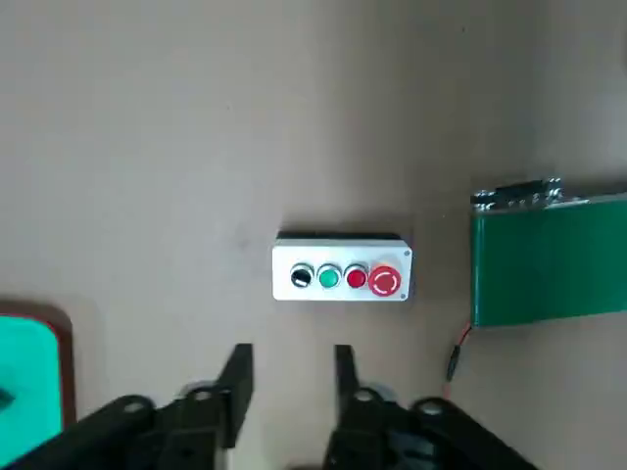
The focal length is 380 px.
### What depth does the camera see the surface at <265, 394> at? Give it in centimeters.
Roughly 60 cm

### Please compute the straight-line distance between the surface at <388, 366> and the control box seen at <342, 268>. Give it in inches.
Roughly 9 in

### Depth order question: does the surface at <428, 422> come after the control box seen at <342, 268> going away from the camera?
No

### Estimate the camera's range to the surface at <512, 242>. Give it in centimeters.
Roughly 47 cm

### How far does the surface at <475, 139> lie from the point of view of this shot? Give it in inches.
Roughly 19 in

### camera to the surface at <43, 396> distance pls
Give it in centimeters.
Roughly 57 cm

